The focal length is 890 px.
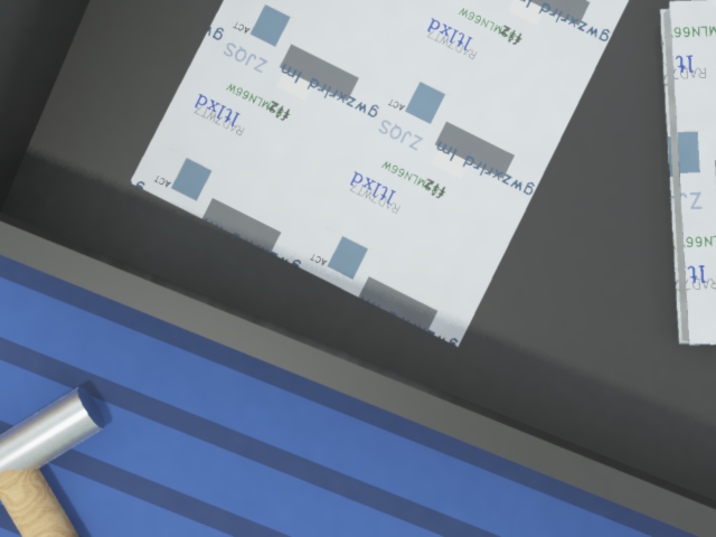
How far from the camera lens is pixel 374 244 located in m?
0.511

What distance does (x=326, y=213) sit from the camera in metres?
0.510

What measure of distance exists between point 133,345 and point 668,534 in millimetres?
324

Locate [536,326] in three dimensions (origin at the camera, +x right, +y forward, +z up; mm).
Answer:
(102, 513, -33)

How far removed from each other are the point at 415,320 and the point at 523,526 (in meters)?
0.132

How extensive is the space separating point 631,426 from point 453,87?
0.219m

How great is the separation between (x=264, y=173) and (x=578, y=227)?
0.183m

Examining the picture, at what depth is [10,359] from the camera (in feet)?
1.644

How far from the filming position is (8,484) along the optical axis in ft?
1.552

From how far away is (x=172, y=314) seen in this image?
38.8cm

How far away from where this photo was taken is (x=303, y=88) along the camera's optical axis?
0.513 meters

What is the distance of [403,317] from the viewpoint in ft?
1.672

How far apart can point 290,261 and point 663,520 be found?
9.30 inches

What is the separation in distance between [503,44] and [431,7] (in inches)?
1.86

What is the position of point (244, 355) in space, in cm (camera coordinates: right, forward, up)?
(-6.5, 50.8, -5.0)

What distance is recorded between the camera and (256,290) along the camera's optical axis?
507 millimetres

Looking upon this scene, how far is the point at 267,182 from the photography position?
509 millimetres

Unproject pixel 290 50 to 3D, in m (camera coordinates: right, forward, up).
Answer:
(-0.039, 0.514, 0.126)
